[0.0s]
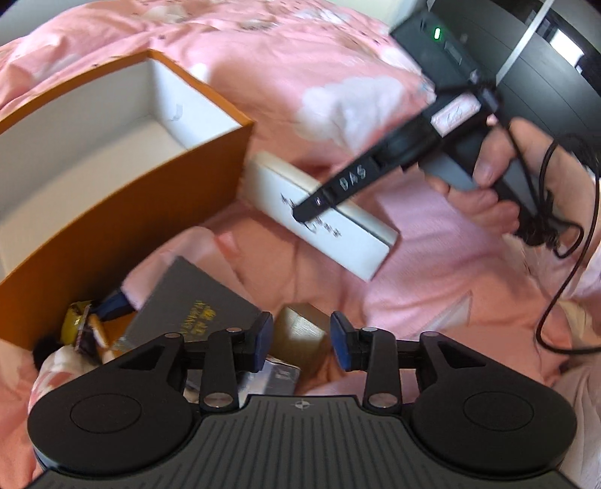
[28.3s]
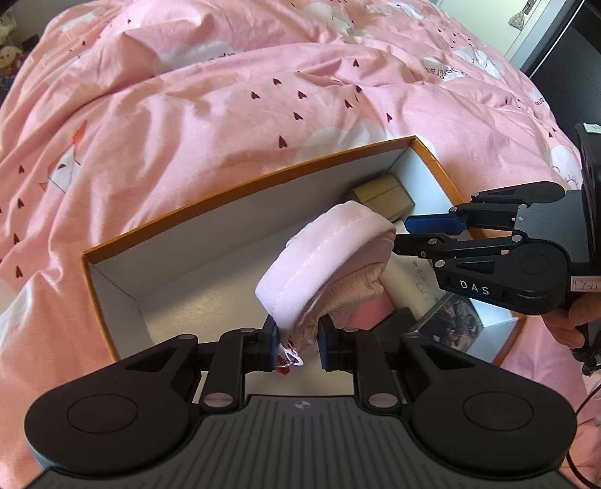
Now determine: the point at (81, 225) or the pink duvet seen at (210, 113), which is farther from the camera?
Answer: the pink duvet seen at (210, 113)
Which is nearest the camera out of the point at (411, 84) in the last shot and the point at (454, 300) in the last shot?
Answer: the point at (454, 300) in the last shot
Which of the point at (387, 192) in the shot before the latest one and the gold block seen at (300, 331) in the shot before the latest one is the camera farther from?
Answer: the point at (387, 192) in the shot before the latest one
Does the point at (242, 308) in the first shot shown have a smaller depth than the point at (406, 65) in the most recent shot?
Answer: yes
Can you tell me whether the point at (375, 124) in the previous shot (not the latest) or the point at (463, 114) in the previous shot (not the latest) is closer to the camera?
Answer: the point at (463, 114) in the previous shot (not the latest)
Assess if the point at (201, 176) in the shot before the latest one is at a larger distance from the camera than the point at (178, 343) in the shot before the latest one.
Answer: yes
